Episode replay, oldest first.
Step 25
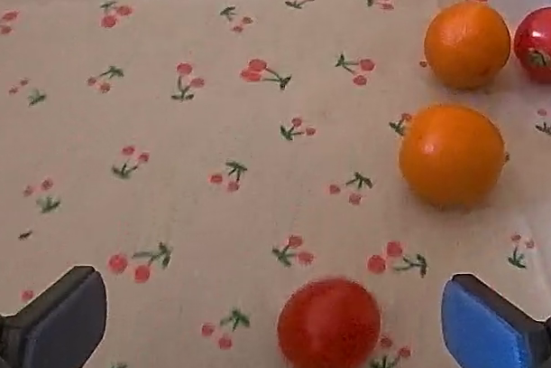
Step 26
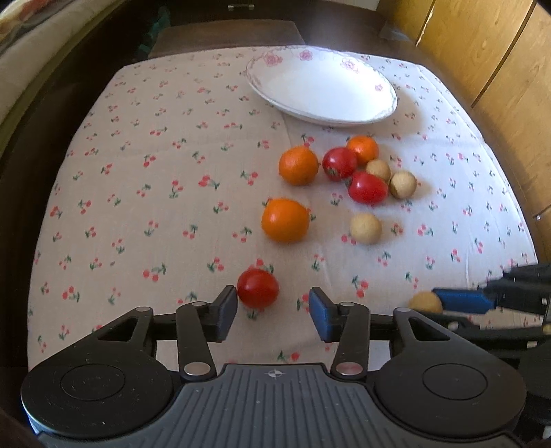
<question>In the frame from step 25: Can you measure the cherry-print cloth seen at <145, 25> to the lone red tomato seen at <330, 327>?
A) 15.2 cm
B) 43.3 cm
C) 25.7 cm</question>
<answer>A</answer>
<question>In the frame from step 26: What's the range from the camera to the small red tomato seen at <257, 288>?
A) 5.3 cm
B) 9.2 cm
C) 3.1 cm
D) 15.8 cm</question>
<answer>D</answer>
